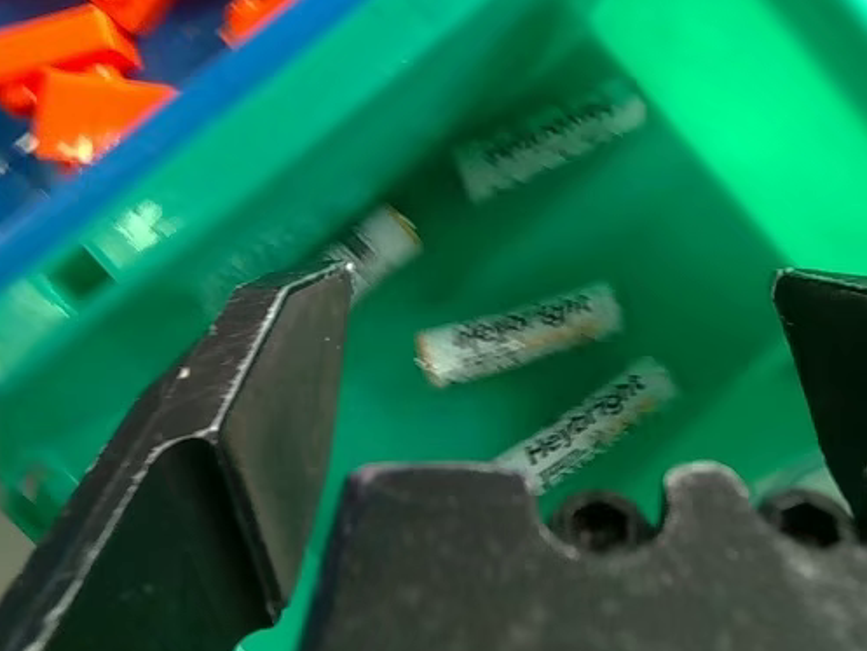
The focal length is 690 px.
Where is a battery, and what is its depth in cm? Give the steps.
Location: (484, 346)
Opposite edges: (418, 363), (620, 308)
Apparent size = √((620 - 418)² + (363 - 308)²) = 209 px
True size ≈ 5.1 cm
Distance = focal length · true size / apparent size = 690 · 5.1 / 209 = 16.8 cm
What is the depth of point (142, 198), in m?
0.092
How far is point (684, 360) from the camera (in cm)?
16.9
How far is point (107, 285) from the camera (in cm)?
9.3
